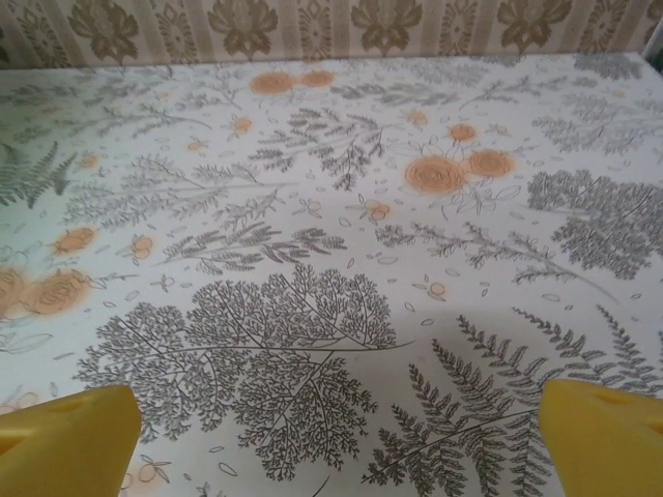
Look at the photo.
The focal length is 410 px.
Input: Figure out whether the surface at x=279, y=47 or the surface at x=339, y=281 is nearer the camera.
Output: surface at x=339, y=281
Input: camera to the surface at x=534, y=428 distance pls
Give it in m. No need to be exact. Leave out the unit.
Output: 0.17
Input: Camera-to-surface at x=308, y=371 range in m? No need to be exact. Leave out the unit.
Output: 0.19
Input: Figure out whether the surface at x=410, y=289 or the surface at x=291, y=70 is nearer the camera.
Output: surface at x=410, y=289
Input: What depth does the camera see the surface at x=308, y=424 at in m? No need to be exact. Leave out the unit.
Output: 0.17
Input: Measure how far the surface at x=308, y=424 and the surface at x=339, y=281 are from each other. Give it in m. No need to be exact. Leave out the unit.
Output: 0.08
